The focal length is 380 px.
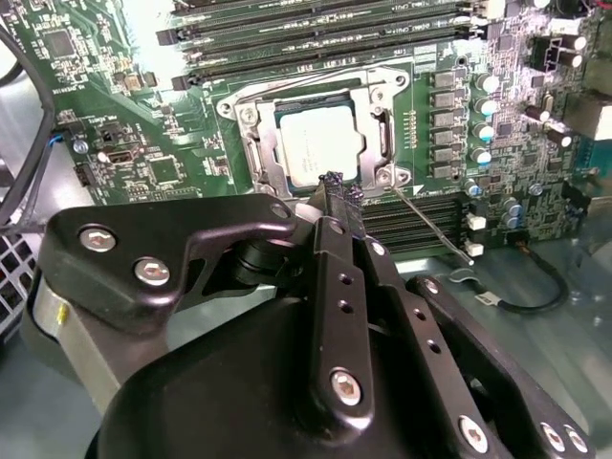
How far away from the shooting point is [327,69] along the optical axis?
194 millimetres

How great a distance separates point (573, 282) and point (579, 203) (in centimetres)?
4.7

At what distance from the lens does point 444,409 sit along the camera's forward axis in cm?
6.6

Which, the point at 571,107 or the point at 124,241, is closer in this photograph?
the point at 124,241

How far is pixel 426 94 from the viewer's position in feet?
0.66

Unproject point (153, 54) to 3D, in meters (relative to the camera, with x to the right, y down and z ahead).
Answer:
(-0.076, -0.087, 0.191)

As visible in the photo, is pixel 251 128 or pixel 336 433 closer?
pixel 336 433

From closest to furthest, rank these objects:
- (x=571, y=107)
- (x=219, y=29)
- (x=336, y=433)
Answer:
(x=336, y=433) < (x=219, y=29) < (x=571, y=107)

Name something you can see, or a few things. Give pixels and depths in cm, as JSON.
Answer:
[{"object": "thin metal locking lever", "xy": [426, 219], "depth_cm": 23.9}, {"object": "cpu cover", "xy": [260, 148], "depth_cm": 21.1}]

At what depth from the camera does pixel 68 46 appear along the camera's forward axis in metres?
0.19

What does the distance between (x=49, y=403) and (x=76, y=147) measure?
14.1 cm

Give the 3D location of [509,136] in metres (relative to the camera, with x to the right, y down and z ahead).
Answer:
(0.117, -0.052, 0.215)

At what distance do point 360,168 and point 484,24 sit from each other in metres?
0.09

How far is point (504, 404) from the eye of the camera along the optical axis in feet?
0.28

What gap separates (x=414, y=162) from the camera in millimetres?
222

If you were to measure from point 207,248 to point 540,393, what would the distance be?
86mm

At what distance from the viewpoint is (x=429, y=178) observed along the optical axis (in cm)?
22.7

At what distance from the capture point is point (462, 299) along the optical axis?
0.23 metres
